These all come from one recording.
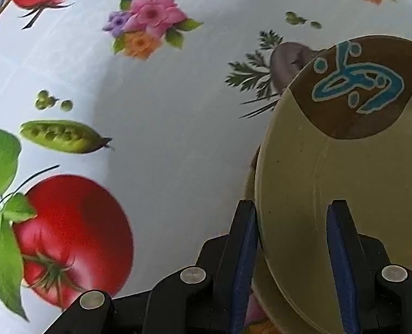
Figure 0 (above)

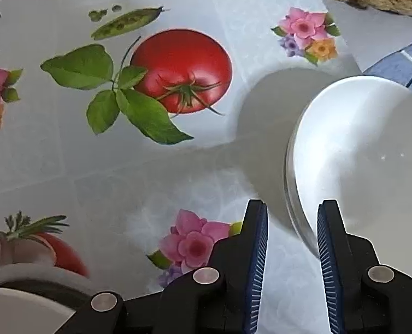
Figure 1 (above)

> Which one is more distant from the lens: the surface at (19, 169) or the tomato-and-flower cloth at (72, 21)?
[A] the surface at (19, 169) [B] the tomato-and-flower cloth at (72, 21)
B
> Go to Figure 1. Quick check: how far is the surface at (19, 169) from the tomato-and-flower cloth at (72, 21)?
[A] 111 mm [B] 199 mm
A
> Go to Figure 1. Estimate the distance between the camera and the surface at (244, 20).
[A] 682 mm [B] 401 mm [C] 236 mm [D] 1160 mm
C
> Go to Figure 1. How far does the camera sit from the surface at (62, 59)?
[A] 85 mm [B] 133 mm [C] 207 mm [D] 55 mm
C
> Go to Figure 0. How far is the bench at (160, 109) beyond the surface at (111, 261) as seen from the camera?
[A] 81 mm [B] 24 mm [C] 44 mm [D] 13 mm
B
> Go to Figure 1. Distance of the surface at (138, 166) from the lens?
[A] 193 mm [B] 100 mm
A
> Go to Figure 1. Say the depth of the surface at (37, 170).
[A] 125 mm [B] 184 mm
B
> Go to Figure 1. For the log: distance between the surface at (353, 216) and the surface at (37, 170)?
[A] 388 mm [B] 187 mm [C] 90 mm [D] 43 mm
B
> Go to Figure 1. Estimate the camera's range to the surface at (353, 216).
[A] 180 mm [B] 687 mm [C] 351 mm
A
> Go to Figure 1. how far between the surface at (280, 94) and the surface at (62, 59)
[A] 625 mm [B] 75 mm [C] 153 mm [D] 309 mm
C
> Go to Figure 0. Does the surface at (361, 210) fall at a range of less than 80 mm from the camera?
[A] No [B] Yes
A
